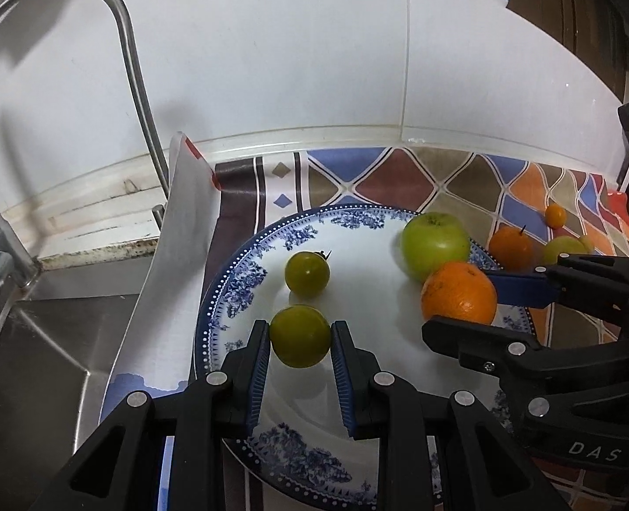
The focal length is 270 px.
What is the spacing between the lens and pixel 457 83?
225 mm

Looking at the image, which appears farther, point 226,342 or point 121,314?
point 121,314

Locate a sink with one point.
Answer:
[40, 357]

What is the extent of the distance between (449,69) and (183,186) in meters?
0.29

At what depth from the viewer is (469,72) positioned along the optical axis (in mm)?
214

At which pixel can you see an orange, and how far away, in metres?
[459,293], 0.108 metres

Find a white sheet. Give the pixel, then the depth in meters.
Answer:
(172, 278), 0.153 meters

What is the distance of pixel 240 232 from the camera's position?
0.22 meters

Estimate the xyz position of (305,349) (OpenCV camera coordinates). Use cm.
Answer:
(-0.4, 4.0, 11.2)

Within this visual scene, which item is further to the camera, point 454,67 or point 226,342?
point 454,67

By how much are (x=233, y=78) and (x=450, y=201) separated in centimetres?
25.3

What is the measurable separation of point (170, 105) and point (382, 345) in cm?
27.7

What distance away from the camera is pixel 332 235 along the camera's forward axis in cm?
21.0

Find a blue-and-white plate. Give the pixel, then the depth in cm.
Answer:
[255,269], 18.1 cm

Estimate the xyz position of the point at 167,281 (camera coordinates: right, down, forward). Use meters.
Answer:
(-0.090, 0.016, 0.148)

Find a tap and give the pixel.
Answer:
(7, 247)

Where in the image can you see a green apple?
[433, 243]

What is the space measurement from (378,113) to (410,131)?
4.5 cm

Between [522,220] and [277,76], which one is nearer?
[277,76]

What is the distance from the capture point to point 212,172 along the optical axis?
235mm

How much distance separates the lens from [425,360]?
0.14 meters

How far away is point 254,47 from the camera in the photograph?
18.6 centimetres

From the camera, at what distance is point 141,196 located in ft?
0.83
